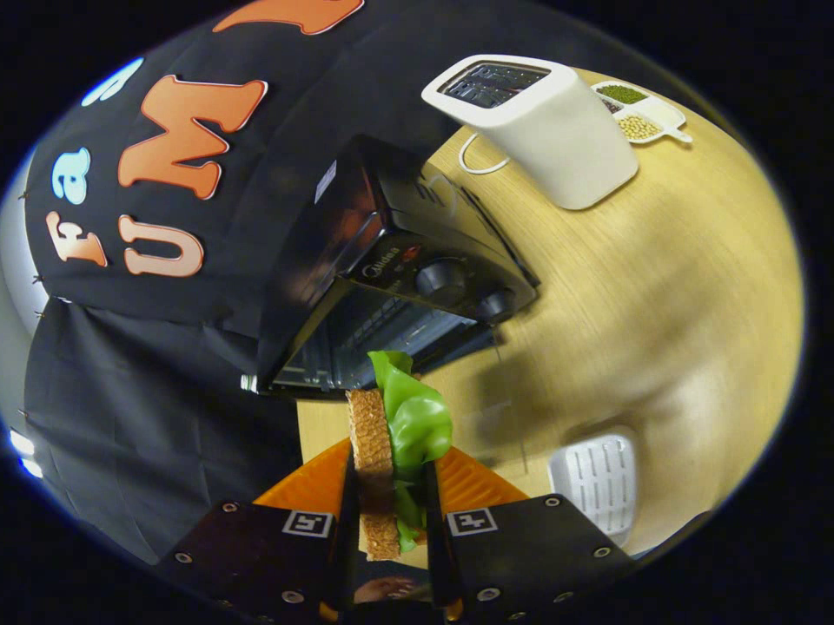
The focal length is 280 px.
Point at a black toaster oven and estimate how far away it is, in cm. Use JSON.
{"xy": [403, 276], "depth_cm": 18.1}
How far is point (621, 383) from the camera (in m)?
0.174
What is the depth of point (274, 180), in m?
0.525
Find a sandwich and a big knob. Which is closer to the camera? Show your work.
Sandwich: pixel (400, 417), depth ≈ 11.7 cm
Big knob: pixel (438, 280), depth ≈ 17.5 cm
Comparison: 11.7 < 17.5
Answer: sandwich
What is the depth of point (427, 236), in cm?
15.9
